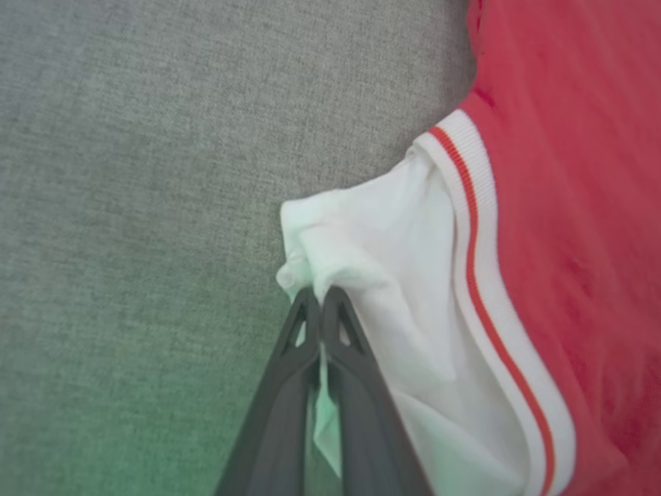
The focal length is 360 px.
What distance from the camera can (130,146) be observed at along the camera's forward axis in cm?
9.7

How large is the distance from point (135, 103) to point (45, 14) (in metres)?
0.037

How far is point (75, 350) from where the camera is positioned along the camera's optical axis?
8.8 cm

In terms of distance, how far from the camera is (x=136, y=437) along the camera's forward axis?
0.090 meters

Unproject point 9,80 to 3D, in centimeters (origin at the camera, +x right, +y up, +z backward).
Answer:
(-8.5, 4.5, -9.2)

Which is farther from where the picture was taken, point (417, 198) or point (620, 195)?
point (620, 195)

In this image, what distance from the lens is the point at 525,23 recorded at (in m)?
0.137

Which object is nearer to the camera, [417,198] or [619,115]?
[417,198]

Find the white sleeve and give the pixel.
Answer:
(367,256)

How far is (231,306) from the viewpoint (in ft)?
0.322

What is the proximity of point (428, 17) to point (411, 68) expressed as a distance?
2.5cm

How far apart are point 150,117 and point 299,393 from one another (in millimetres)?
83

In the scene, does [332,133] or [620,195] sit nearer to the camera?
[332,133]

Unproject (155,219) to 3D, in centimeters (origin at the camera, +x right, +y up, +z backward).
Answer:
(-4.6, 0.8, -9.6)

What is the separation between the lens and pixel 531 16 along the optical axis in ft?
0.457

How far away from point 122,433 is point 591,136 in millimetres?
190

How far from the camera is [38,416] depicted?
8.5cm

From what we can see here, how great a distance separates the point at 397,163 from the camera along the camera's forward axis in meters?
0.113
